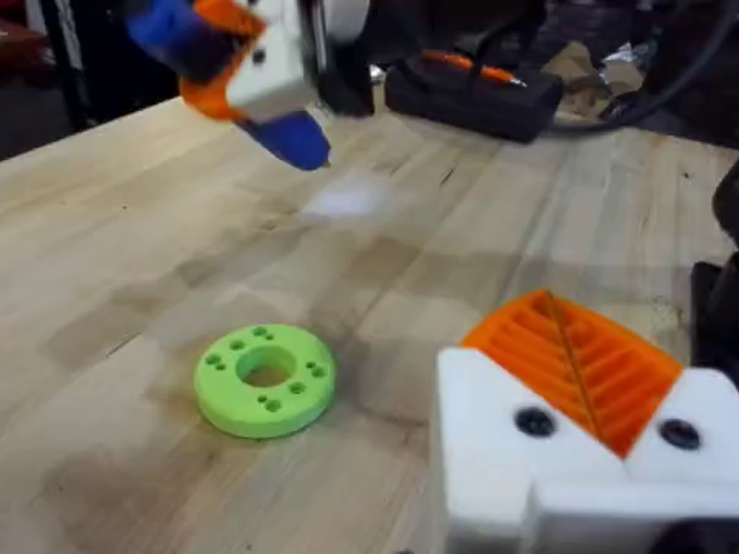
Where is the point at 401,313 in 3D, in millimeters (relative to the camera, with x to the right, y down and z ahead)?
(26, 29, 454)

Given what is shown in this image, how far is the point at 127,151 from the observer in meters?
0.670

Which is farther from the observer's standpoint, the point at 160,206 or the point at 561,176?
the point at 561,176

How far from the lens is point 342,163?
683mm

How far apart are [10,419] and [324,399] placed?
18.8cm

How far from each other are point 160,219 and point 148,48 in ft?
0.803

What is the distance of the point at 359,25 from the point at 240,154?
1.307 ft

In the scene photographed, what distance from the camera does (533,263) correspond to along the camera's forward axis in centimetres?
52.5

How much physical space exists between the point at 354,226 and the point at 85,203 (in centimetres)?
26.3

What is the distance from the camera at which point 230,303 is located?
1.490 ft

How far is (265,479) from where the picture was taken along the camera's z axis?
1.070 ft

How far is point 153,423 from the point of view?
1.165ft

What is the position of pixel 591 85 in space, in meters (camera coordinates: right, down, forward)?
(0.607, -0.523, 1.495)

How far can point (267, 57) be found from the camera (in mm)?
330

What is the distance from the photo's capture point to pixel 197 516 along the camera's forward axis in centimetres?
30.6

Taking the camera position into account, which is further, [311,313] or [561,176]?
[561,176]

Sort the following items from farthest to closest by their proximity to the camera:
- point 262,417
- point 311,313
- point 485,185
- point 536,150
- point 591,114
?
point 591,114 > point 536,150 > point 485,185 > point 311,313 > point 262,417

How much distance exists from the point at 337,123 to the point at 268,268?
0.358 metres

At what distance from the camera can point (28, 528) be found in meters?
0.299

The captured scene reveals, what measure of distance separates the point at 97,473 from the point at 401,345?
21.0cm

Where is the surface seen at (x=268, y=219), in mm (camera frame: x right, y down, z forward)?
(-99, -57, 563)

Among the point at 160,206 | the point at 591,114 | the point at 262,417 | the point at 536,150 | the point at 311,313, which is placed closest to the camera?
the point at 262,417

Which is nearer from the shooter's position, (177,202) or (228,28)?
(228,28)
